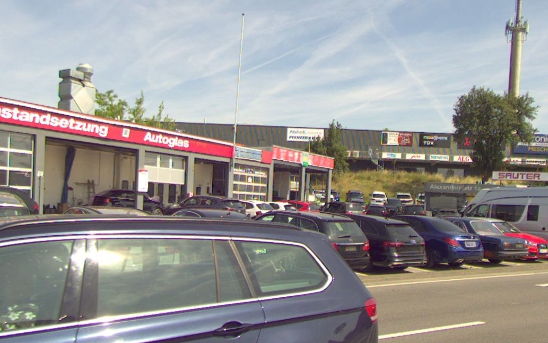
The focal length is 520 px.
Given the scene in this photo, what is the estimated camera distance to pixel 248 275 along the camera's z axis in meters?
4.30

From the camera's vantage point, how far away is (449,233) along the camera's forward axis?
15.3m

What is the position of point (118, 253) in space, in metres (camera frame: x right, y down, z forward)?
(-0.77, 0.39, 2.50)

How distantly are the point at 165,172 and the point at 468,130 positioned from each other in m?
50.7

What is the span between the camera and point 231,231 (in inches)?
117

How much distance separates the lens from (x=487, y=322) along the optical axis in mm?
7572

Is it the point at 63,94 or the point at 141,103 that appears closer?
the point at 63,94

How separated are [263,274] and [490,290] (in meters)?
7.89

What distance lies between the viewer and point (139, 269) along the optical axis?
346 cm

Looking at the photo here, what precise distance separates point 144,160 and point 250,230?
27971 mm

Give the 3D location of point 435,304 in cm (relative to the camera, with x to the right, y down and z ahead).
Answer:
(265, 214, 884)

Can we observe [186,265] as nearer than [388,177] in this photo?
Yes

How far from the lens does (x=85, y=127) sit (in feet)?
73.5

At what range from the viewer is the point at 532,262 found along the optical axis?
54.4 ft

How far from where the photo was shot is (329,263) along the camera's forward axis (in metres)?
3.33

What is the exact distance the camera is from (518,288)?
1120 cm

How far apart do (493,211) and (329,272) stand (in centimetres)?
2097

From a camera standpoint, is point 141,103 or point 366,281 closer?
point 366,281

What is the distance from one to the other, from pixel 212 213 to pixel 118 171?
2968 centimetres

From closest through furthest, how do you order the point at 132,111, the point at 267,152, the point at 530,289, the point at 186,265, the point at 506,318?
the point at 186,265 → the point at 506,318 → the point at 530,289 → the point at 267,152 → the point at 132,111

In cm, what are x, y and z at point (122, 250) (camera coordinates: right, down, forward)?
(-76, 38, 253)

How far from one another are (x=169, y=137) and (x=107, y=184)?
21.8ft

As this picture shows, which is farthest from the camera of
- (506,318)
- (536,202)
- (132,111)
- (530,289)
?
(132,111)
